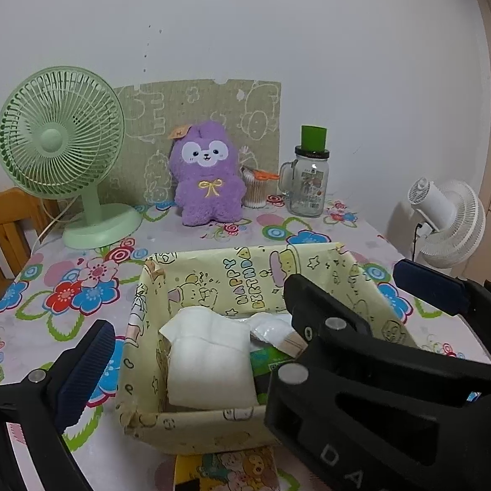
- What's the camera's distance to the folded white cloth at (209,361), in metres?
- 0.18 metres from the camera.
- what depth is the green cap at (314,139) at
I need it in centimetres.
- I'd estimate 43 centimetres.
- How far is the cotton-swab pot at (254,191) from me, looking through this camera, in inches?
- The camera is 21 inches from the cotton-swab pot at (254,191).
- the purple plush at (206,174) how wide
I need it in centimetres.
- About 13 centimetres across.
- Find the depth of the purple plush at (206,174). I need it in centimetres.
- The camera is 46 centimetres from the purple plush at (206,174).
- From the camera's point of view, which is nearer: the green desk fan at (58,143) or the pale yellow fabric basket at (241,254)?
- The pale yellow fabric basket is nearer the lens.
